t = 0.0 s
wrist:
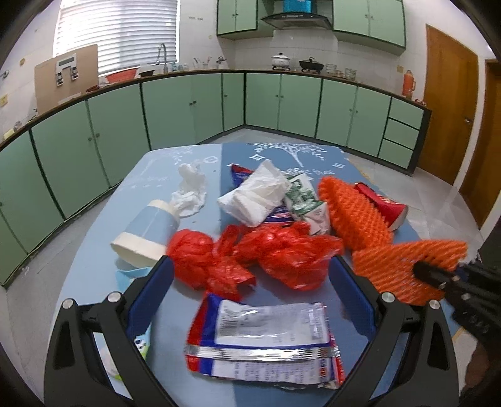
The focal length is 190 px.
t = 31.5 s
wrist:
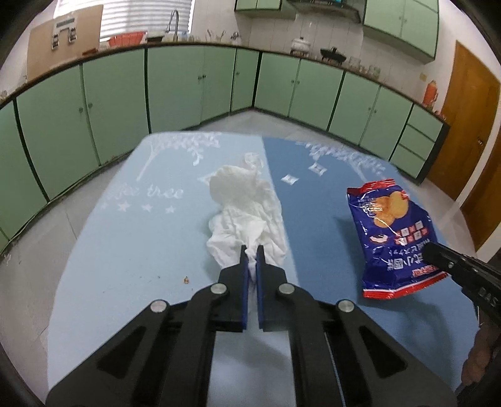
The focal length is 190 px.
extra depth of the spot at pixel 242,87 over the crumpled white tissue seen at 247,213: 1631 mm.
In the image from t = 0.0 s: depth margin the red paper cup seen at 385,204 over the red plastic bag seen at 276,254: 43 mm.
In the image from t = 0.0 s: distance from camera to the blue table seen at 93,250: 204 mm.
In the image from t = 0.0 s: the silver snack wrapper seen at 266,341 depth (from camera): 118 mm.
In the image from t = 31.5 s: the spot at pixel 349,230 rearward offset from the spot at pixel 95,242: 59 mm.
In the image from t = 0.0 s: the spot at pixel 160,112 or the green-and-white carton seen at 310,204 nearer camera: The green-and-white carton seen at 310,204.
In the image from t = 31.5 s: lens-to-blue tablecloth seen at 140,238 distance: 160 mm.
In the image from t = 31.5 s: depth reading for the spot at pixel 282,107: 1948 mm.
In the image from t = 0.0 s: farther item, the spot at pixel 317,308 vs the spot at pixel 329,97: The spot at pixel 329,97.
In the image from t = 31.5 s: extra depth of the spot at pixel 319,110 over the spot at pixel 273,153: 1444 mm.
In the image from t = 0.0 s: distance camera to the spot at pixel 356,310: 70 mm.
